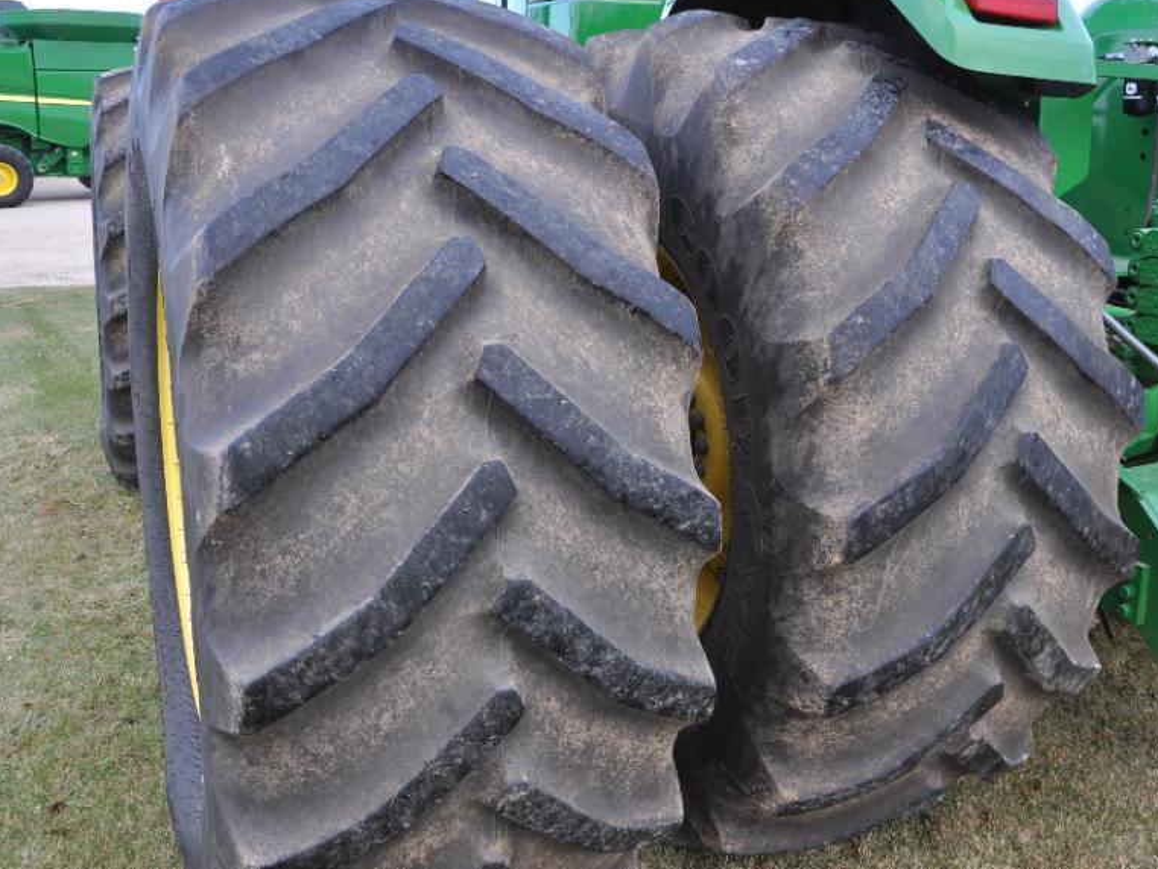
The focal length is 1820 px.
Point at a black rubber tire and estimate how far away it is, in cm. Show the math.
Position in the image: (879, 418)
Endpoints: (835, 31), (921, 804)
Span in the image = √((921 − 835)² + (804 − 31)²) = 778 px
True span ≈ 165.1 cm
Distance = focal length × true span ÷ span in the image = 1820 × 165.1 ÷ 778 = 386.2 cm
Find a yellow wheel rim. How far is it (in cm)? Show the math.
Position in the image: (172, 488)
Endpoints: (157, 281), (198, 705)
Span in the image = √((198 − 157)² + (705 − 281)²) = 426 px
True span ≈ 107.1 cm
Distance = focal length × true span ÷ span in the image = 1820 × 107.1 ÷ 426 = 457.6 cm
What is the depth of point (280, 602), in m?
3.22
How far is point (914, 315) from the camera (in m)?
3.70
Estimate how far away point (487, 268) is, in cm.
332.6
